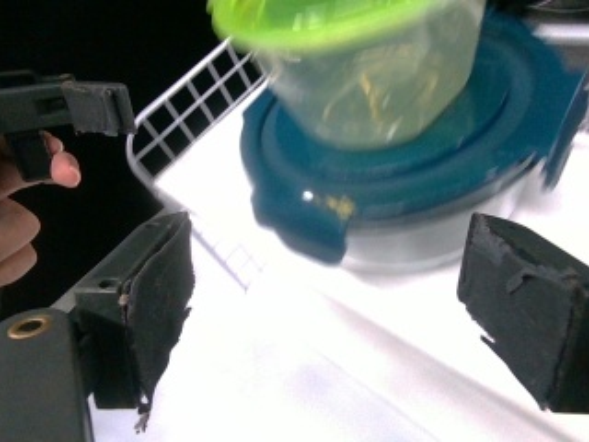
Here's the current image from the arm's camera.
What's the range from the camera to the spot at (229,413)?
Answer:
39.9 centimeters.
Compared with the spot at (197,181), is the spot at (497,83) closer to the camera? Write 1 for yes and 0 for no.
Answer:
1
Estimate depth: the spot at (578,192).
Answer:
21.2 centimeters.
At what distance from the camera does the spot at (247,299) appear?
Answer:
47.9 centimeters.
Estimate the camera's range to the spot at (380,105).
Answer:
15.1 centimeters.
What is the depth value of the spot at (481,347)?
Answer:
17.1 centimeters.
In three-dimensional space, how far apart are the spot at (197,181) and the spot at (481,347)?
Answer:
23.6 centimeters.
